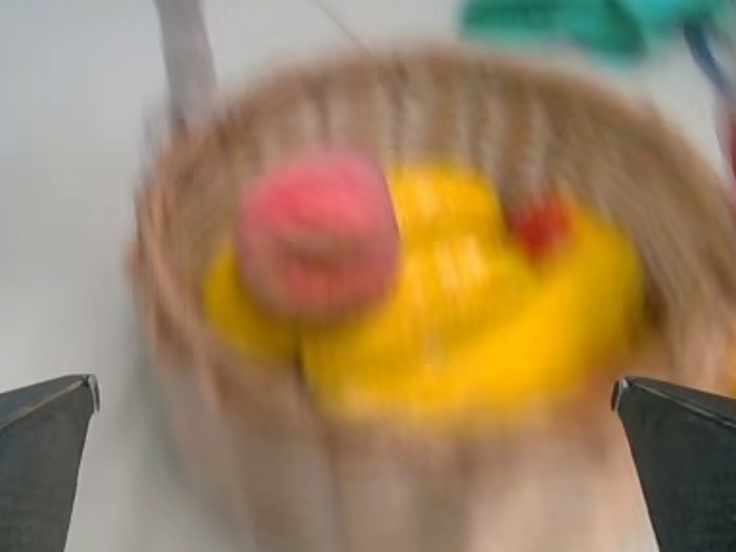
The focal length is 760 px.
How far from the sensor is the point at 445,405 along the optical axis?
23.3cm

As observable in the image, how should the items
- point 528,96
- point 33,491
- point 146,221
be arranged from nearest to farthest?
point 33,491 < point 146,221 < point 528,96

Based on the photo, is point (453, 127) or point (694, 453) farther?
point (453, 127)

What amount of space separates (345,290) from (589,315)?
0.09 metres

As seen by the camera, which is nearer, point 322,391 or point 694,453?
point 694,453

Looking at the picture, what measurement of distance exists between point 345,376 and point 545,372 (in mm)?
64

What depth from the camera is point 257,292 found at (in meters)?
0.25

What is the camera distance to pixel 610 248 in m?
0.28

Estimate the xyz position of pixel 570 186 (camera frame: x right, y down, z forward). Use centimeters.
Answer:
(8.4, -3.7, 33.0)

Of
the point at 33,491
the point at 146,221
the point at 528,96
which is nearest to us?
the point at 33,491

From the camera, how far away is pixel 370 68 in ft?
1.04

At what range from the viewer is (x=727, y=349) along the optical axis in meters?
0.22

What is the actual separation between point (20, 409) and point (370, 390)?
0.544ft

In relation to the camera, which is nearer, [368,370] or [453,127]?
[368,370]

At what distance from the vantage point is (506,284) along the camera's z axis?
10.53 inches

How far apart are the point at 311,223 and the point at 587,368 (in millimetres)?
104

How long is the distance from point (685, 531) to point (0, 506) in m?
0.07

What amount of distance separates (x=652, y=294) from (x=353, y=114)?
0.458 ft

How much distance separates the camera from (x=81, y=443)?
0.10 m

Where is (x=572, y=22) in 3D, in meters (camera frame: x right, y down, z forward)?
(0.141, -0.176, 0.553)

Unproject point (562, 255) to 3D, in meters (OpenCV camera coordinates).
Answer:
(0.069, -0.007, 0.279)

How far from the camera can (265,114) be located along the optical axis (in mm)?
293

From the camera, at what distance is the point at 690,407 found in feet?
0.29
